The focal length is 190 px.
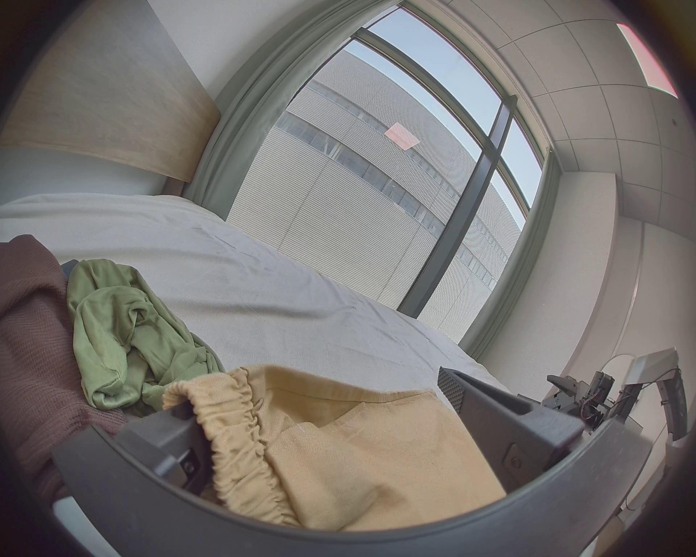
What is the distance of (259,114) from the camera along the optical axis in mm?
652

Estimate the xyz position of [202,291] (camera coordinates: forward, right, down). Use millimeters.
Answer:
(260, -239, 20)

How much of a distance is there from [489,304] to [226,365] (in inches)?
73.92

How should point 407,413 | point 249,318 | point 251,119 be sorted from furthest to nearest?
point 251,119, point 249,318, point 407,413

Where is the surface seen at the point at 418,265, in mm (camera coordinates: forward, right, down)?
(1345, 520, -98)

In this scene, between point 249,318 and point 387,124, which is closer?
point 249,318

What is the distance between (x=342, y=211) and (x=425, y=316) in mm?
987

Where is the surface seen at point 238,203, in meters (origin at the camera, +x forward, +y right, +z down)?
(0.880, -0.589, -0.401)

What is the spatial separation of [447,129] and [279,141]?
48.63 inches

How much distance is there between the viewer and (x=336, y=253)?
112.0cm

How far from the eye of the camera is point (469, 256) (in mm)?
1371

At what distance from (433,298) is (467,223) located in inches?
24.69

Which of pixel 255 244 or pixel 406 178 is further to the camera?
pixel 406 178

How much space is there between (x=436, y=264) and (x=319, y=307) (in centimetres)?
108.9

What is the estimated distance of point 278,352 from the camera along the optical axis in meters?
0.255

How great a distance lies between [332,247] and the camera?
3.619ft

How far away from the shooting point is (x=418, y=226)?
49.52 inches

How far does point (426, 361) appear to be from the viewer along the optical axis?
0.560 m

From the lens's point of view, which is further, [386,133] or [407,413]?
[386,133]

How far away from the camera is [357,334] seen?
479mm

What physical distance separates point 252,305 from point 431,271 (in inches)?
49.94

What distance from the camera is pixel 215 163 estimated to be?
69.2cm

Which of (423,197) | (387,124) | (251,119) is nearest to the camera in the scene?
(251,119)
